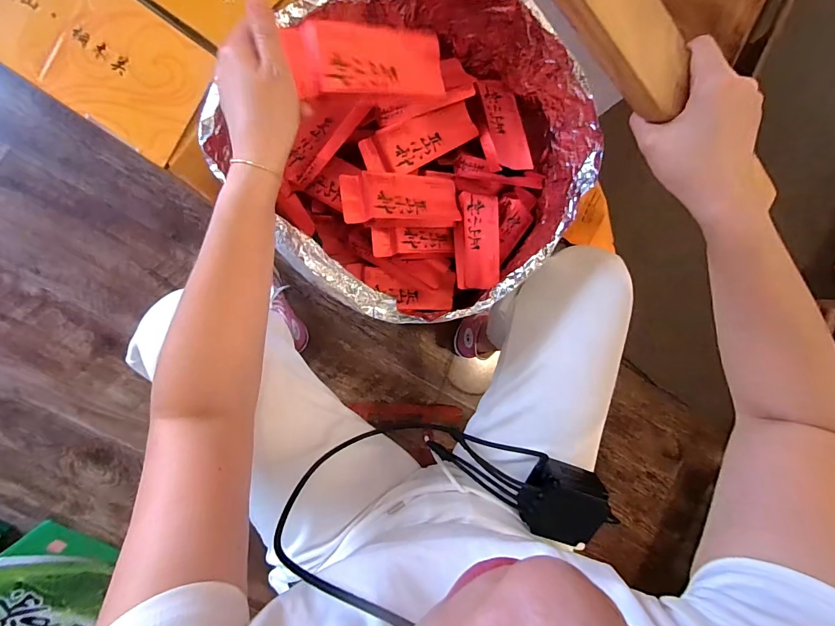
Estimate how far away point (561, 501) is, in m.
0.431
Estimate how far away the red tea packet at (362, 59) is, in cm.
34.1
